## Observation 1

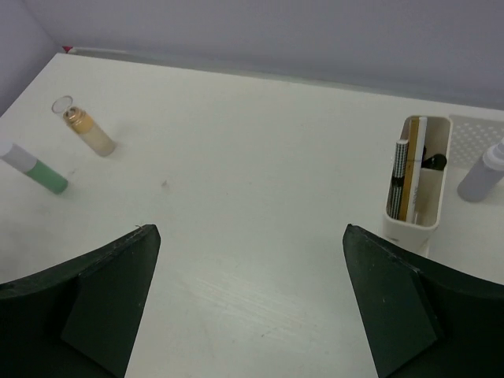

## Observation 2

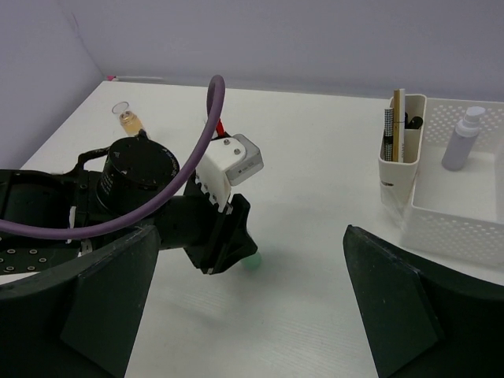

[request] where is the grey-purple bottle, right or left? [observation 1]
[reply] right
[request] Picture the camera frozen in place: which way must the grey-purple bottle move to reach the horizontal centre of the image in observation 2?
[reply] left
